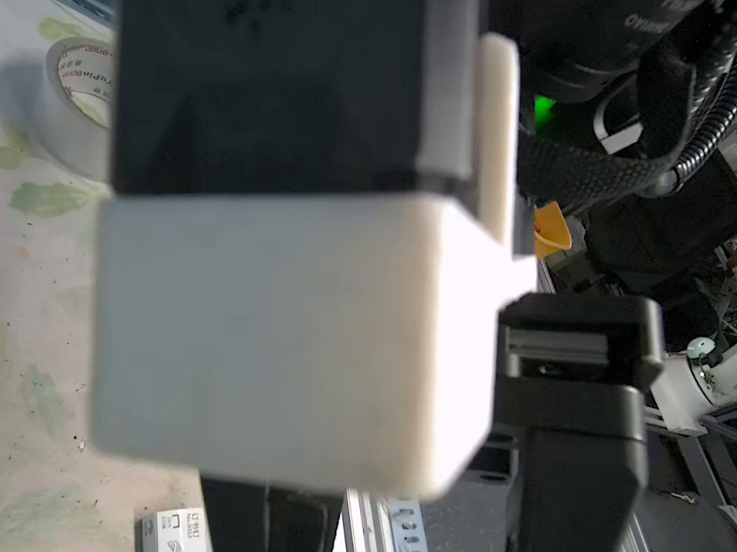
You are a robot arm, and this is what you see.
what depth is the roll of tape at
0.361 meters
